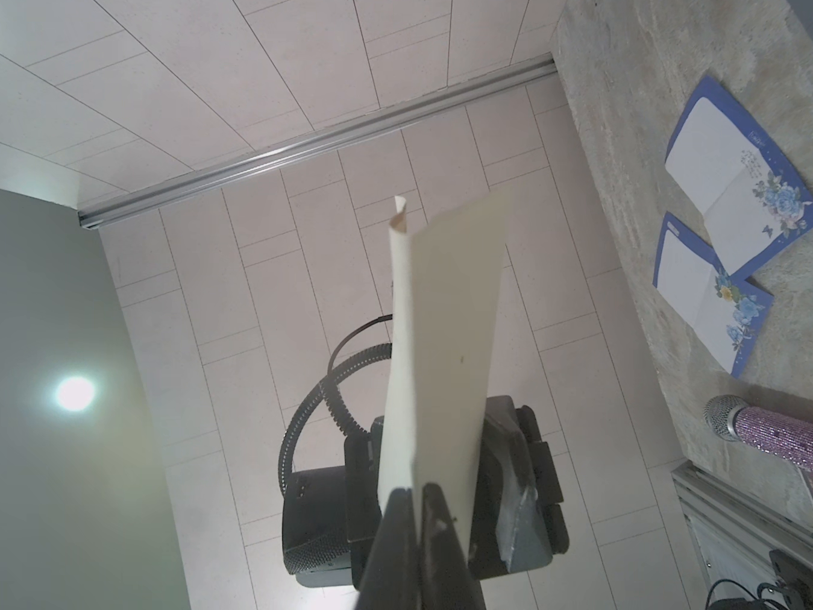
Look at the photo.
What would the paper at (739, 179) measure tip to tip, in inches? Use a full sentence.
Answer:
Measured along its longest side, the paper at (739, 179) is about 6.6 in.
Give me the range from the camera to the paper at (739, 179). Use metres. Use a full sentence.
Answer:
The paper at (739, 179) sits 0.412 m from the camera.
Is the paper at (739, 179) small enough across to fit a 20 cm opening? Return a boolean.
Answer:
true
